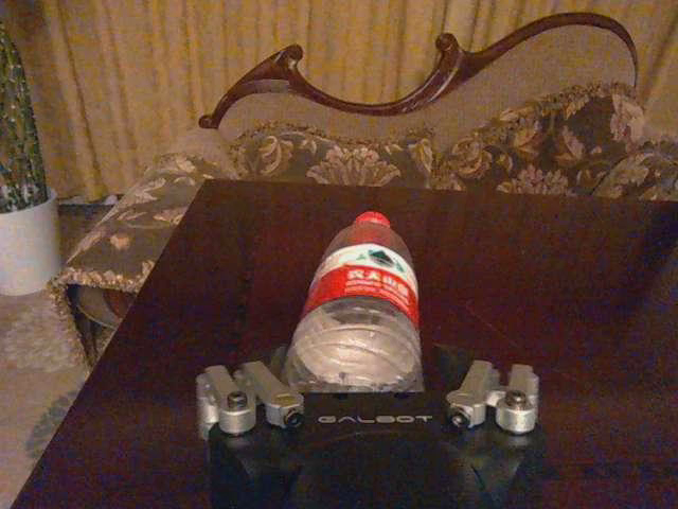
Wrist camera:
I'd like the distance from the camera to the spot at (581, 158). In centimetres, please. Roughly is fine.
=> Its depth is about 143 centimetres.
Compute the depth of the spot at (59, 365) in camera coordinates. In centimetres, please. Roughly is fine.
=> It's about 128 centimetres away.
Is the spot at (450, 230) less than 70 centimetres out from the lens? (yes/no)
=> yes
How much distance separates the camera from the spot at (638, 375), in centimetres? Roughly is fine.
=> Somewhere near 26 centimetres.
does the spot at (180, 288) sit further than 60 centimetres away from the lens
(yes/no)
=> no
